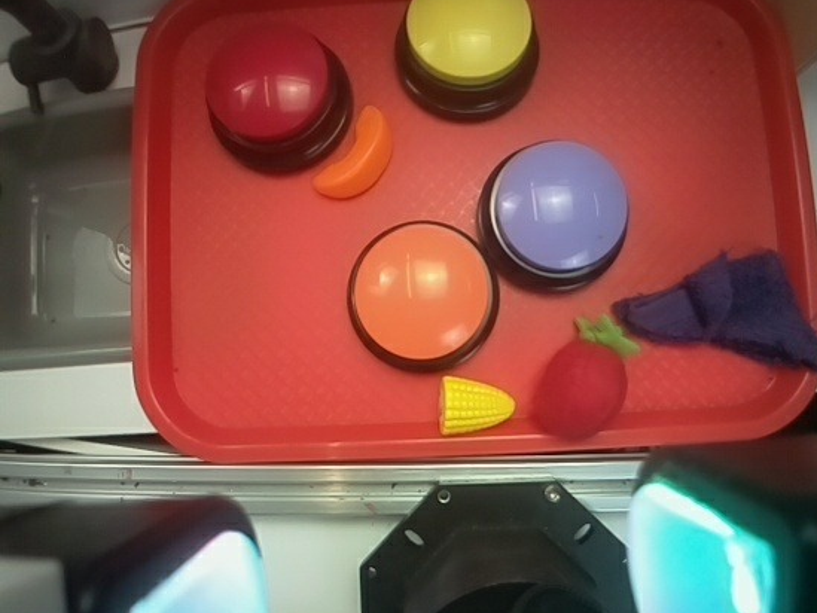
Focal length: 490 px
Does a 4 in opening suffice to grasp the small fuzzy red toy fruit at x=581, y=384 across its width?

yes

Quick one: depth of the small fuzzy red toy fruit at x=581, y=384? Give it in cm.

about 25.7 cm

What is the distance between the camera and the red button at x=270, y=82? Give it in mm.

about 260 mm

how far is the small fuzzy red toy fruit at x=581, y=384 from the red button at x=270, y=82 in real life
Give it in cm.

about 23.4 cm

